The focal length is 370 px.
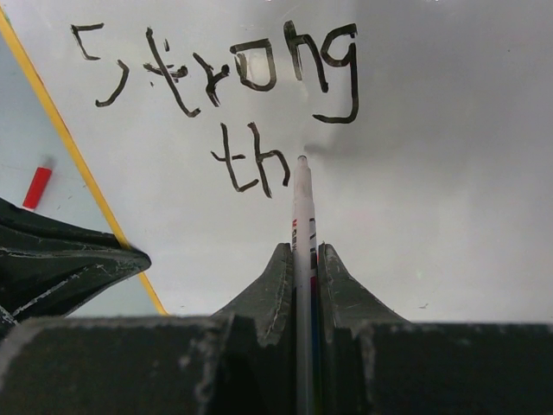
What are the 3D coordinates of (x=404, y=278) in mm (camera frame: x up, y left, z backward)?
(-49, -88, -248)

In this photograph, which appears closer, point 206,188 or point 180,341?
point 180,341

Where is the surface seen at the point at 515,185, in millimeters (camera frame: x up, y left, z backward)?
(12, -127, -186)

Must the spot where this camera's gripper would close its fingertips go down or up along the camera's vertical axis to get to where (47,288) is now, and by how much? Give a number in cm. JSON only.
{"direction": "down", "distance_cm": 3.2}

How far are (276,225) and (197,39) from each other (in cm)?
11.4

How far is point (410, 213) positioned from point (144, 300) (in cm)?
26.3

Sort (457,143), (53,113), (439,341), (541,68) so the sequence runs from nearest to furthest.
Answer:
1. (439,341)
2. (541,68)
3. (457,143)
4. (53,113)

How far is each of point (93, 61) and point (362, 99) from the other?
124 mm

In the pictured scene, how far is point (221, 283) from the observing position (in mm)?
279

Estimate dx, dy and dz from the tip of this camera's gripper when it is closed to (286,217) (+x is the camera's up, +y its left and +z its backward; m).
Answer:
(0.012, 0.007, -0.078)

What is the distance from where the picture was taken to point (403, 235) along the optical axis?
223 millimetres

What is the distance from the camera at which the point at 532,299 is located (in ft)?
0.795

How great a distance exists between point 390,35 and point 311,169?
77 mm

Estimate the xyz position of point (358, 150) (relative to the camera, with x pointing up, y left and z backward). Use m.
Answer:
(0.030, -0.042, -0.189)

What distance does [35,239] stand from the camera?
0.732ft

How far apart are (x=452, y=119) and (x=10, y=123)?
42.3 centimetres

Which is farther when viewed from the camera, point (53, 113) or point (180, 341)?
point (53, 113)

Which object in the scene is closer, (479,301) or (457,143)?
(457,143)

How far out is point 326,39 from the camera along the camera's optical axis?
155 mm

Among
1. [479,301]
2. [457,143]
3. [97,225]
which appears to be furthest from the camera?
[97,225]

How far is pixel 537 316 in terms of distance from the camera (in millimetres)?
252

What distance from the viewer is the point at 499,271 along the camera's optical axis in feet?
0.753

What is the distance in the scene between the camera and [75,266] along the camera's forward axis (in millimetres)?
244

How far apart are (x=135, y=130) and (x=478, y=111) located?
170 millimetres

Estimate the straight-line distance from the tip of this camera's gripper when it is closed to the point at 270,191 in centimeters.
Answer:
7.4

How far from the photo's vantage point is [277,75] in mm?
169

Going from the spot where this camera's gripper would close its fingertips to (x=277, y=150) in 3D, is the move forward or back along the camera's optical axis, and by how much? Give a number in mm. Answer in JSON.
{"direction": "forward", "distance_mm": 47}
